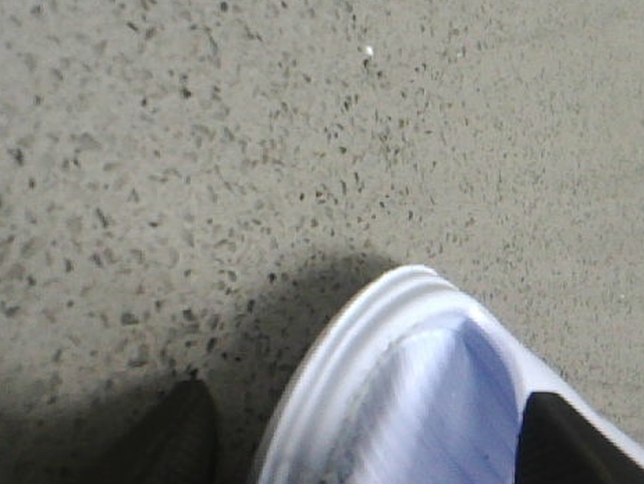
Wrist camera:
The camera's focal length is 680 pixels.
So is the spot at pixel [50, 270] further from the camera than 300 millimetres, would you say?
no
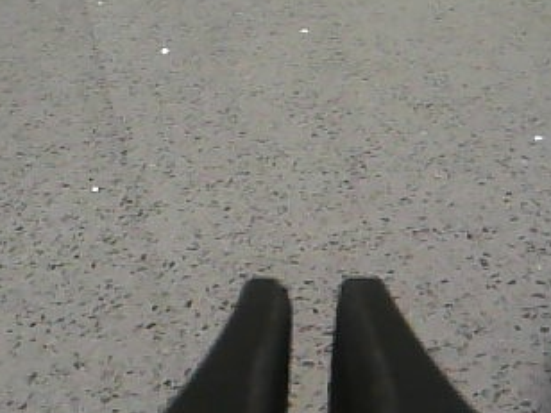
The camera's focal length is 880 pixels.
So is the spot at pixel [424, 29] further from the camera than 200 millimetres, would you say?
yes
